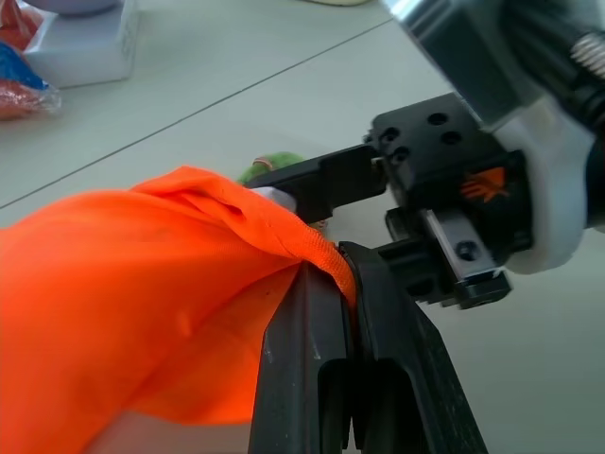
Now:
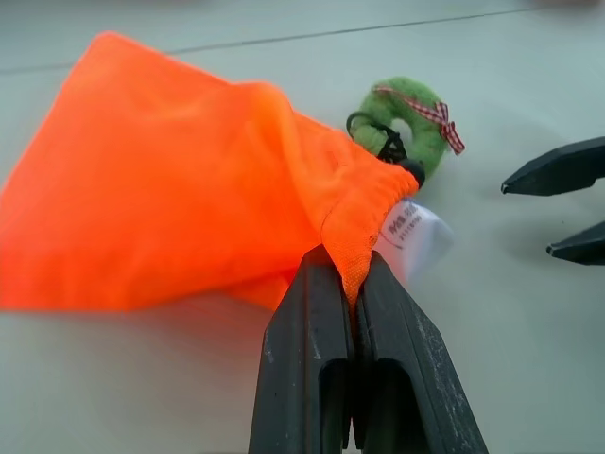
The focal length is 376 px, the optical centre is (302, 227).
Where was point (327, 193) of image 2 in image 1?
moved
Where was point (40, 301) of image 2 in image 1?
out of view
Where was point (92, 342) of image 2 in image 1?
out of view
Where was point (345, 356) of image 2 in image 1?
on the gripper
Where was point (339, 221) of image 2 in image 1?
moved
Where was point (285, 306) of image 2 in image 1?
on the gripper
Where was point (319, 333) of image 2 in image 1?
on the gripper
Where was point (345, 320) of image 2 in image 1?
on the gripper
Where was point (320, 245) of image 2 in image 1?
on the gripper
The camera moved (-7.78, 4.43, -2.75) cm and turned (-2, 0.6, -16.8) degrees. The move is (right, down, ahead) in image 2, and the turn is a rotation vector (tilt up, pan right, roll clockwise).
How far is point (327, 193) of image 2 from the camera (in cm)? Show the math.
In image 1: it moved, so can't triangulate
Depth ≈ 9.3 cm
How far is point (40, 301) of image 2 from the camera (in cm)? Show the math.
In image 1: out of view, so can't triangulate
Depth ≈ 13.9 cm
